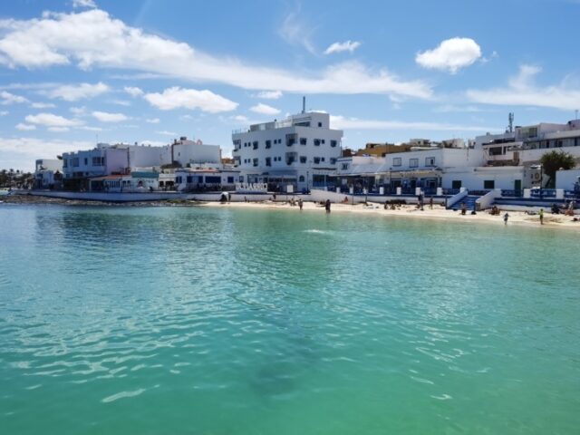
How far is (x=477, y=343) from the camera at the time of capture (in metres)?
13.8

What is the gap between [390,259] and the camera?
28.0 metres

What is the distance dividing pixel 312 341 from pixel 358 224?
3708 cm

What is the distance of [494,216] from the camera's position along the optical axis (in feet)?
174

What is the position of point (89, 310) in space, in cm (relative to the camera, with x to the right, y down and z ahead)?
(-716, 331, 1683)

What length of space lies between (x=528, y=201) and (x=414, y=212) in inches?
518

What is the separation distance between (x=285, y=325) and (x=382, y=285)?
713cm

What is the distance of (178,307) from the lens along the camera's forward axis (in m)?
17.2

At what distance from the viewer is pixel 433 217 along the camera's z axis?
56.5m

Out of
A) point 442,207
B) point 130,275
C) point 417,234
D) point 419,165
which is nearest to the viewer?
point 130,275

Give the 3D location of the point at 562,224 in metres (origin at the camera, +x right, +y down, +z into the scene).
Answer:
(26.39, 0.66, 45.75)

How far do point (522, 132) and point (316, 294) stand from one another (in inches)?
2864

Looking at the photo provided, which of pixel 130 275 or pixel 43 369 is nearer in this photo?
pixel 43 369

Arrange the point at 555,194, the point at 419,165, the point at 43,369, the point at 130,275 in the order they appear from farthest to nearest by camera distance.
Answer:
the point at 419,165
the point at 555,194
the point at 130,275
the point at 43,369

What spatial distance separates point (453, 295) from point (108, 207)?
68214mm

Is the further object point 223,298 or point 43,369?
point 223,298

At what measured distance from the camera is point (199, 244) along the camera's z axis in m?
34.9

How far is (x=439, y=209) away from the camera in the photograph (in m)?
60.6

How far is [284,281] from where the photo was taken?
21.9m

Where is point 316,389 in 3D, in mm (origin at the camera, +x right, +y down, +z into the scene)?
(616, 3956, 10875)

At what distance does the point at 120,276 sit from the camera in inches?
889

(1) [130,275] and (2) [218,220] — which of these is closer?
(1) [130,275]

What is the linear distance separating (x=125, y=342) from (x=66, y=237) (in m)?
28.0
